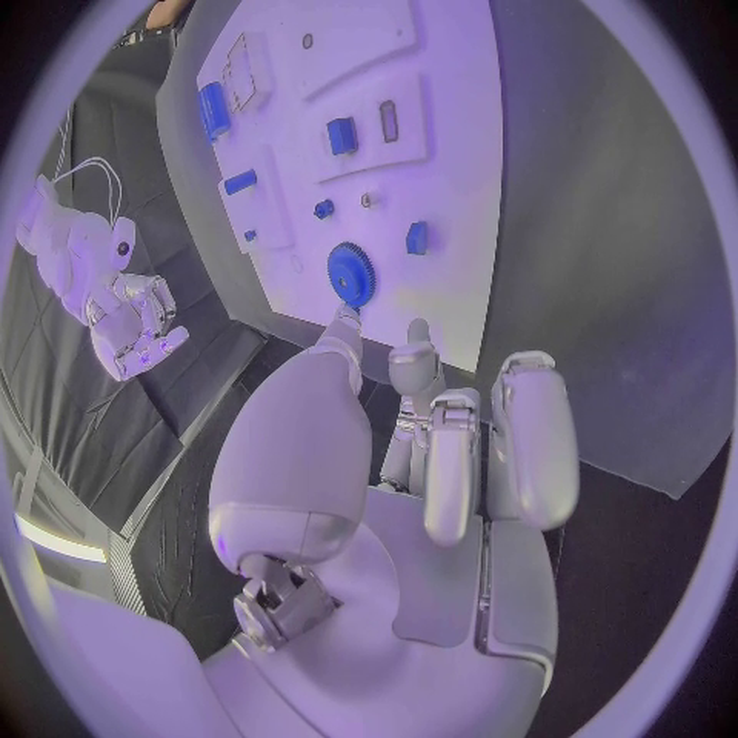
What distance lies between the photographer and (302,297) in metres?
0.32

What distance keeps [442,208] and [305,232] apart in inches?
6.57

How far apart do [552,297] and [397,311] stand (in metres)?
0.15

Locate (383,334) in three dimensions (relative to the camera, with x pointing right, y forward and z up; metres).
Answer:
(0.012, 0.260, 0.035)

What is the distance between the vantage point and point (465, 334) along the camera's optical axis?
0.640 feet

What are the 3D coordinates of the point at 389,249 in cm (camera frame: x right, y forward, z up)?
(1.5, 18.6, 9.1)

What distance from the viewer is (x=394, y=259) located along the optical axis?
190 mm

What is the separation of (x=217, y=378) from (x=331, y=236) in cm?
132.5

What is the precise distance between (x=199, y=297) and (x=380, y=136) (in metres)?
1.22

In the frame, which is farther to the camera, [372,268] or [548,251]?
[372,268]

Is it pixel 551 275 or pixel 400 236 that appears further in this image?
pixel 400 236

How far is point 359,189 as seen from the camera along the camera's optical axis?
6.39 inches

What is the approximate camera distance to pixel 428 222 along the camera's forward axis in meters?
0.15

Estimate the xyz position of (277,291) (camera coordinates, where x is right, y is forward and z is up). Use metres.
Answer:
(-0.175, 0.346, 0.114)

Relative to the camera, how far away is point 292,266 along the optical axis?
28.1cm

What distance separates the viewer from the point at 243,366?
47.10 inches

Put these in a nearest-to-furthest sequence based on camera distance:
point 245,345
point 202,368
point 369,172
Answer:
point 369,172 → point 202,368 → point 245,345

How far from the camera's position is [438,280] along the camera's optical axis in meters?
0.18

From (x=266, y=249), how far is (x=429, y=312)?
26.3 centimetres

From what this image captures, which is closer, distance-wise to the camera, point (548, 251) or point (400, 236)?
point (548, 251)

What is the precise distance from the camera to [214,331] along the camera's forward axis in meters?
1.03

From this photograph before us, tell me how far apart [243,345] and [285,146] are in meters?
1.38

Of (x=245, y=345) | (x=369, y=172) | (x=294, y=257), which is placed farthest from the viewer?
(x=245, y=345)
